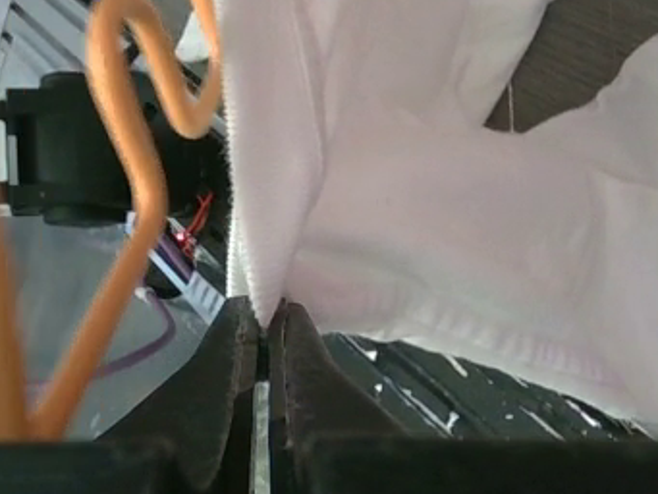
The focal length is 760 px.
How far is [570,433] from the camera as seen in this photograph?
1.233ft

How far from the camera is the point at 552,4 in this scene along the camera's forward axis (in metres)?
0.38

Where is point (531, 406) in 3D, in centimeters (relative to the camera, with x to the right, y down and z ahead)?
(10.0, 7.9, 38.8)

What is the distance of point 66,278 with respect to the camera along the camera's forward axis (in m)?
0.65

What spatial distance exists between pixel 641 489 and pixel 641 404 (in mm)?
321

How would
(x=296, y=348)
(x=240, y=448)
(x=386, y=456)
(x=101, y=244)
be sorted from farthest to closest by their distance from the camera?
(x=101, y=244) → (x=296, y=348) → (x=240, y=448) → (x=386, y=456)

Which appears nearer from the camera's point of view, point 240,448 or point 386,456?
point 386,456

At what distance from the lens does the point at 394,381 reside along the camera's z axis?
1.436 feet

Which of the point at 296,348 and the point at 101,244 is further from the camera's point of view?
the point at 101,244

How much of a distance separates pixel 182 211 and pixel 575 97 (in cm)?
27.3

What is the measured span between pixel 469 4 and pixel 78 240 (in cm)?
41.5

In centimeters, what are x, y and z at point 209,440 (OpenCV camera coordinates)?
(-1.3, 2.0, 8.0)

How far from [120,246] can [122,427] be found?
53.6 centimetres

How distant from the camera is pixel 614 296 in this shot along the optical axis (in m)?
0.33

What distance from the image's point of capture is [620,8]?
356 mm

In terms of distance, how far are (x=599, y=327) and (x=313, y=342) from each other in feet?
0.78

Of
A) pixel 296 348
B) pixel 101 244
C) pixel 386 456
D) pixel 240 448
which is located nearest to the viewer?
pixel 386 456

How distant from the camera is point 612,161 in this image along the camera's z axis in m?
0.34

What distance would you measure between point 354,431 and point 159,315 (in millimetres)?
501

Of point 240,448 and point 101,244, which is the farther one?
point 101,244

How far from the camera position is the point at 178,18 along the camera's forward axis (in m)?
0.55

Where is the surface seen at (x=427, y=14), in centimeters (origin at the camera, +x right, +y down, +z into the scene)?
(4.3, -10.3, 33.7)

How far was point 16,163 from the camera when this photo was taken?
0.41 m
